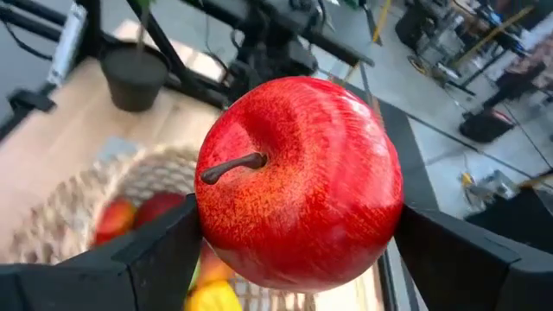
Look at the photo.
If a cursor that belongs on the yellow pepper at pixel 213,297 sat on the red apple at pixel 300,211 instead, which way would it be off, right or left?
right
Trimming the picture from its right side, which would disappear sooner: the yellow pepper at pixel 213,297 or the red apple?
the red apple
A list sorted from nearest to farthest from the camera puts the yellow pepper at pixel 213,297 before the red apple. Is that order wrong or correct?
wrong
Reading the picture as a north-up map, is the produce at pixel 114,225 further south than the yellow pepper at pixel 213,297?
no
If both were identical tools, which would look larger to this wrist camera, the produce or the red apple?
the red apple
If a rail moved the gripper sideways until it reached the produce, would it carry the gripper right or left in the camera image?
left
